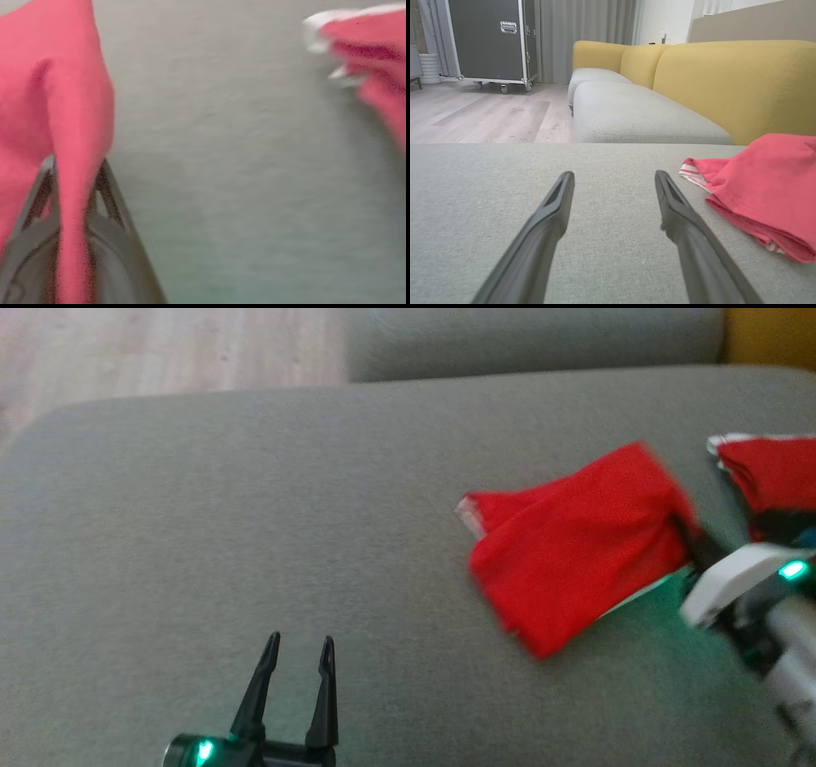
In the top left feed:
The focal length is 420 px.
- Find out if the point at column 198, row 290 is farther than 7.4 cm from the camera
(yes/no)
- Yes.
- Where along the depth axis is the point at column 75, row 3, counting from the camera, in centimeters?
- The camera is 13 cm from the point at column 75, row 3.
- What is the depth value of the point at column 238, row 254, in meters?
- Approximately 0.17 m.
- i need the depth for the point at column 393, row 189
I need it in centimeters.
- About 19 cm from the camera.
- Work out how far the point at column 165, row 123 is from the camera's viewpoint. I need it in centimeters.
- Approximately 20 cm.
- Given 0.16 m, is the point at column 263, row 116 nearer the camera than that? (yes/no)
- No.
